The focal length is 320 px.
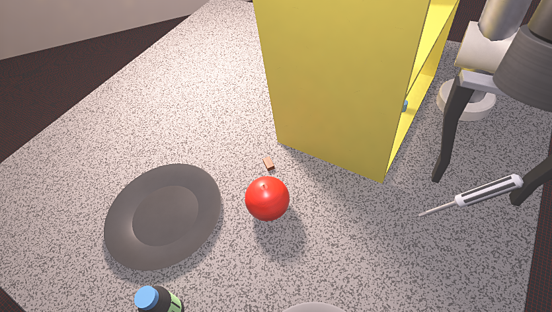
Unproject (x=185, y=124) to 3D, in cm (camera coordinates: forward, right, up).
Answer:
(80.8, -22.7, 7.9)

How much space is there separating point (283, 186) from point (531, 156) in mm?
496

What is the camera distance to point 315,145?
66.5 cm

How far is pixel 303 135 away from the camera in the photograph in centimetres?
66.1

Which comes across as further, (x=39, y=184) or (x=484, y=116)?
(x=39, y=184)

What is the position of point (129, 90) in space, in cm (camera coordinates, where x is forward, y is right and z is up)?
(92.2, -41.8, 18.8)

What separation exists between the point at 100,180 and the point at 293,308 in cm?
51.4

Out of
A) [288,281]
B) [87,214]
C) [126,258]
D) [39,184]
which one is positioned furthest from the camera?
[39,184]

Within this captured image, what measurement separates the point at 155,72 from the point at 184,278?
642 millimetres

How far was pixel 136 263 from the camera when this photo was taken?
58.0cm

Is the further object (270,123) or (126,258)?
(270,123)

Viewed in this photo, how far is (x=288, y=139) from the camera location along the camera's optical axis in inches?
27.75

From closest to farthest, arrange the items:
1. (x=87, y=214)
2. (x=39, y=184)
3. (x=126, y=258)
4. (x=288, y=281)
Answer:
(x=288, y=281), (x=126, y=258), (x=87, y=214), (x=39, y=184)

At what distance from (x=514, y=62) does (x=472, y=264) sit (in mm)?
400

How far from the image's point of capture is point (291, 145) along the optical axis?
0.717m

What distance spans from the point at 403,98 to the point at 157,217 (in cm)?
50.3

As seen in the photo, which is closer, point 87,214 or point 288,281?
point 288,281

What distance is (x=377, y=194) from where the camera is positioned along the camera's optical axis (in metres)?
0.624

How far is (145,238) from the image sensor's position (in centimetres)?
62.0

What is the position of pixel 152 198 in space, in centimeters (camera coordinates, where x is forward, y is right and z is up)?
(67.6, -25.9, -8.9)

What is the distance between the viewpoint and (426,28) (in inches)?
22.35

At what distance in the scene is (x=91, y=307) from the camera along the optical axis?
21.89 inches

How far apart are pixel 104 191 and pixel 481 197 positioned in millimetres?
699
